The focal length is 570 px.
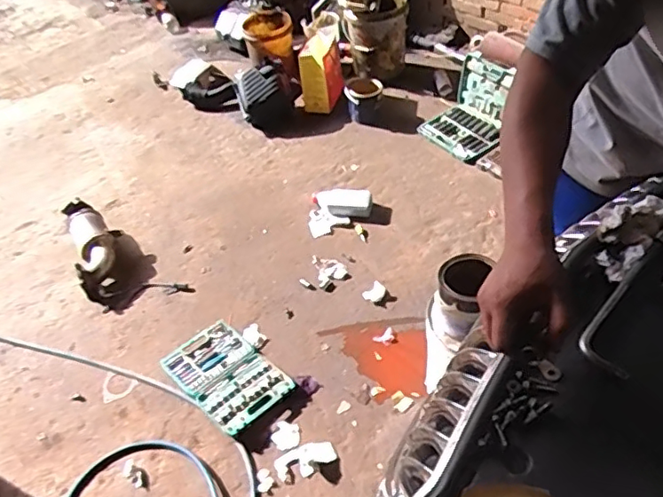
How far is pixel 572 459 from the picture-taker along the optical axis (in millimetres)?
625

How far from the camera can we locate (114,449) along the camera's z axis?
1.64m

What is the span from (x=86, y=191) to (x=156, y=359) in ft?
3.46

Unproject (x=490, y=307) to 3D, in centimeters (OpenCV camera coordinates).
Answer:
(17.6, 6.5, 64.0)

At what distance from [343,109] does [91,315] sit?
1469 millimetres

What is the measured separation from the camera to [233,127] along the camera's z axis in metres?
2.67

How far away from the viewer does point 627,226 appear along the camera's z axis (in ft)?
2.62

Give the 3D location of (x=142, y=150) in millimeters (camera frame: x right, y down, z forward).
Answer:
(-869, -451, 2628)

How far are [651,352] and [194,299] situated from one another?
156.6 centimetres

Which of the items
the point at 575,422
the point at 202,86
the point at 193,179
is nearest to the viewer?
the point at 575,422

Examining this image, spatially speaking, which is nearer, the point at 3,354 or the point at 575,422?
the point at 575,422

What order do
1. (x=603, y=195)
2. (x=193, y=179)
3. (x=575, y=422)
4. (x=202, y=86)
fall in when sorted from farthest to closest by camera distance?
(x=202, y=86) → (x=193, y=179) → (x=603, y=195) → (x=575, y=422)

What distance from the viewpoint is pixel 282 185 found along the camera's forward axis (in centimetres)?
239.5

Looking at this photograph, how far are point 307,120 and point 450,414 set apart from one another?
2.14 meters

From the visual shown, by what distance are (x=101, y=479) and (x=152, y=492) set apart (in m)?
0.15

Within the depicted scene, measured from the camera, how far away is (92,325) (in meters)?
1.97

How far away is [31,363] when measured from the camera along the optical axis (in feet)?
6.14

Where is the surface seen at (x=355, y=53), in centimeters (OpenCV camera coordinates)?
(11.4, -93.0, 273.9)

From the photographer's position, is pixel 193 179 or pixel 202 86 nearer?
pixel 193 179

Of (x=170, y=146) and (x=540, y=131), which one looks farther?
(x=170, y=146)

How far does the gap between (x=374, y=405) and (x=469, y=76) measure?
1531 millimetres

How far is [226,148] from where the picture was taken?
263.5 centimetres

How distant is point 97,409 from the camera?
173.7 centimetres
